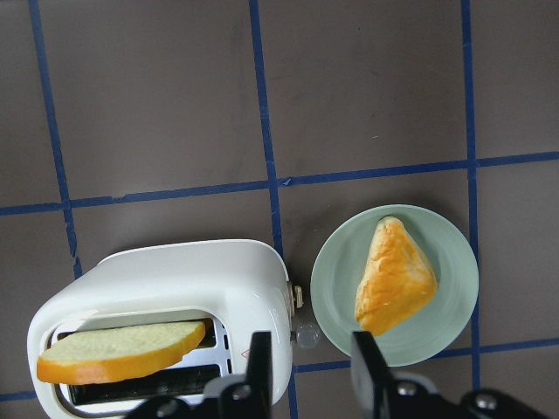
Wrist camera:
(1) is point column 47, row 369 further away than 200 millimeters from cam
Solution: Yes.
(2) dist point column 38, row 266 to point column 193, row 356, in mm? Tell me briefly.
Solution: The distance separating point column 38, row 266 and point column 193, row 356 is roughly 272 millimeters.
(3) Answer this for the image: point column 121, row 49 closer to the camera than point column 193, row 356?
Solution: No.
